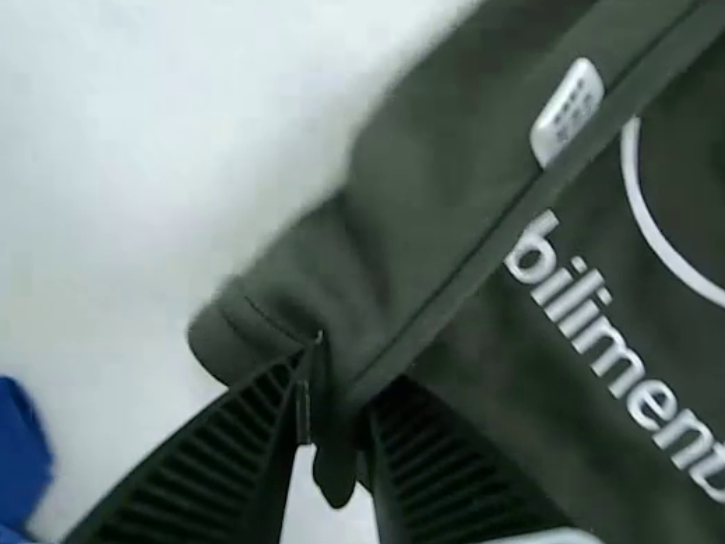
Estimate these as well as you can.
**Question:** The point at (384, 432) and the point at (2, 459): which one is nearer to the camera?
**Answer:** I'd say the point at (384, 432).

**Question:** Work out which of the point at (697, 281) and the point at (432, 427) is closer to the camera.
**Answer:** The point at (432, 427), I think.

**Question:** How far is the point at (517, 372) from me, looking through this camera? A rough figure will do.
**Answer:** It's 19 cm away.

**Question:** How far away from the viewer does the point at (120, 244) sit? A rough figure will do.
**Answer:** Roughly 20 cm from the viewpoint.

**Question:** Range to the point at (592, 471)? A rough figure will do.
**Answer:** Around 19 cm.

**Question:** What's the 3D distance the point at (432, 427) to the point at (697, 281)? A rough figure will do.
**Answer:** roughly 11 cm

